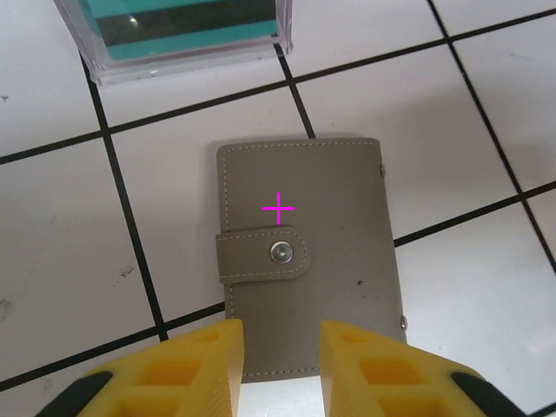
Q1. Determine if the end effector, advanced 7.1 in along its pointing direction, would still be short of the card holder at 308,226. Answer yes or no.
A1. no

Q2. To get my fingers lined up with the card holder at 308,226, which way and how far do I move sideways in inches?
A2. Should be 0.5 in to the right.

